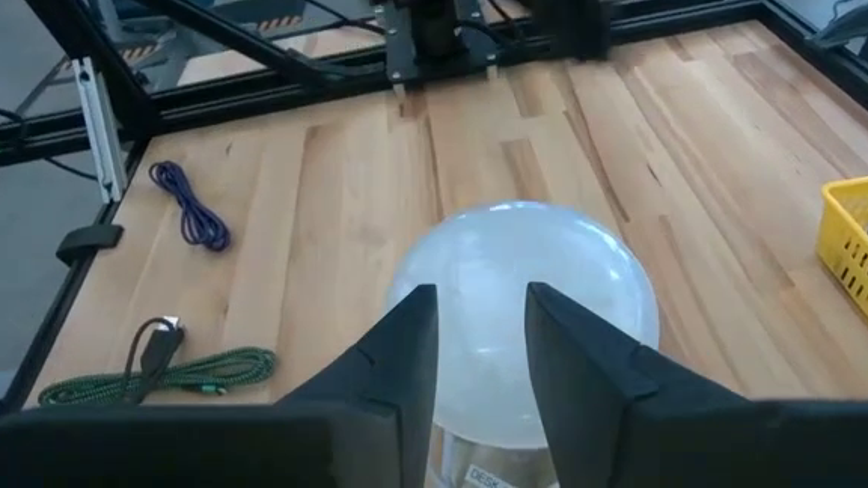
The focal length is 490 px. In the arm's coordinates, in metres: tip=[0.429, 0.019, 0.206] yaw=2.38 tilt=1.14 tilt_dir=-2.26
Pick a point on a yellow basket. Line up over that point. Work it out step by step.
Yellow basket: pixel (865, 201)
Spot straight below the gripper: (499, 393)
Offset right in the image ≈ 0.245 m
Offset up in the image ≈ 0.167 m
Image right, in the arm's axes = (cos(yaw), sin(yaw)) = (cos(2.38), sin(2.38)) = (-0.724, 0.690)
Image up, in the arm's axes = (-sin(yaw), cos(yaw)) = (-0.690, -0.724)
Move = offset right · image right + offset up · image up = 0.245 · (-0.724, 0.690) + 0.167 · (-0.690, -0.724) = (-0.293, 0.048) m
Goal = tip + move = (0.429, 0.019) + (-0.293, 0.048) = (0.136, 0.067) m
Length of the move = √((-0.293)² + 0.048²) = 0.297 m
Already lined up (within 0.02 m)? 0.297 ≥ 0.02, so no
